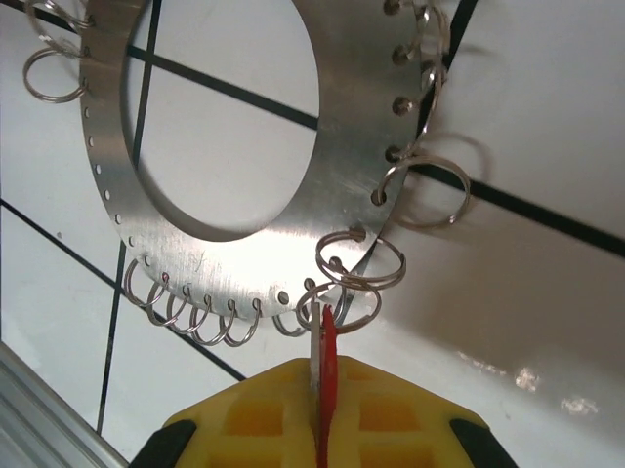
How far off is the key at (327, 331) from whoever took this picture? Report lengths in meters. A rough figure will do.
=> 0.07
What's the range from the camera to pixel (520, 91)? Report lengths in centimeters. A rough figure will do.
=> 9
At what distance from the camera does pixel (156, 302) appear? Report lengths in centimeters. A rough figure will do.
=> 17
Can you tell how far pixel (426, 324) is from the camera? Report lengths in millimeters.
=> 110
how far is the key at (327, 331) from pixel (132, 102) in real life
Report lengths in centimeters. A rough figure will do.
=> 12
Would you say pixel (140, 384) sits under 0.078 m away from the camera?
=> no
